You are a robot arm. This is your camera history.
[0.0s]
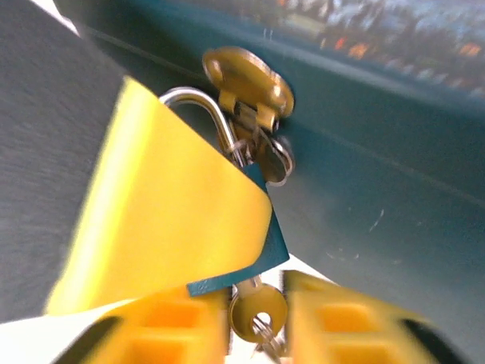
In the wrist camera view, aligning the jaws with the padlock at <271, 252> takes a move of 0.003 meters right and 0.021 meters up.
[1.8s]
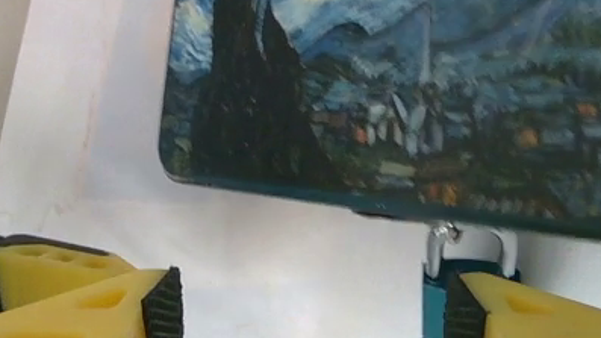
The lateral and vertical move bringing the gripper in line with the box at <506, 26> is 0.032 meters right and 0.037 meters up.
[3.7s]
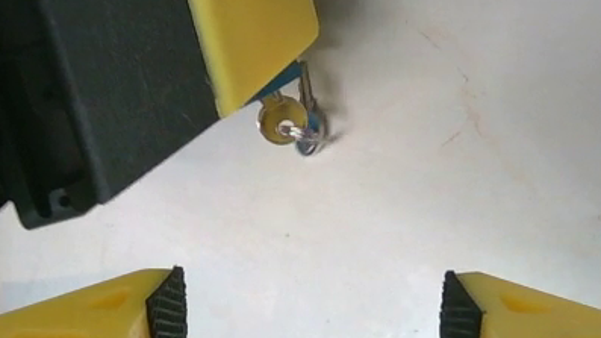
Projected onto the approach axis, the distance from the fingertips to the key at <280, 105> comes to 0.081 meters.
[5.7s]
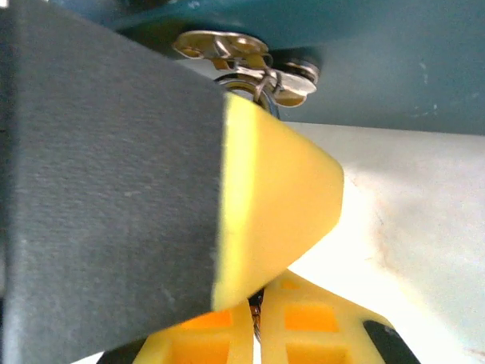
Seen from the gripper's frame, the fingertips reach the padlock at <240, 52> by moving 0.004 meters left, 0.065 meters up and 0.003 meters forward.
